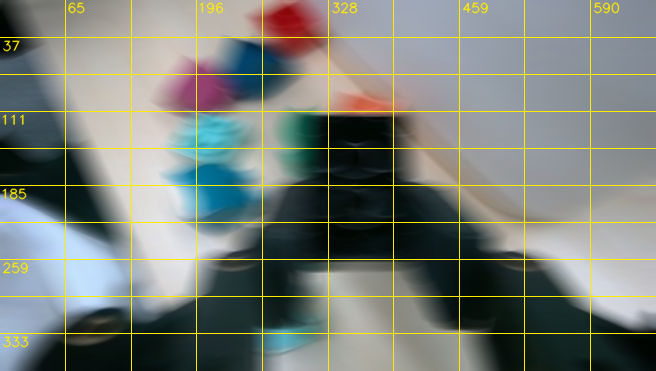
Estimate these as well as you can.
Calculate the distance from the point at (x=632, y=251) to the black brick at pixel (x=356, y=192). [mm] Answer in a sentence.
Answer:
The distance is about 173 mm.
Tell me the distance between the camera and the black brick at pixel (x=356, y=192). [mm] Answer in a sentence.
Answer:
The depth is 107 mm.
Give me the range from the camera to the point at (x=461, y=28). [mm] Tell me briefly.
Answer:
127 mm, roughly.
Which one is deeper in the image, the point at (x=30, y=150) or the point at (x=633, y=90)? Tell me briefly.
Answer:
The point at (x=30, y=150), by depth.
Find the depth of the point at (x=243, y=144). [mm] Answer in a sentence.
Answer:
I'd say 228 mm.
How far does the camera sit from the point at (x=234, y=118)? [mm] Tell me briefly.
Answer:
About 239 mm from the camera.
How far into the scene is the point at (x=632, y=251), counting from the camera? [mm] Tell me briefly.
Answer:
Approximately 179 mm.
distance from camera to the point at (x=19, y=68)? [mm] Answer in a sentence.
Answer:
The depth is 1178 mm.
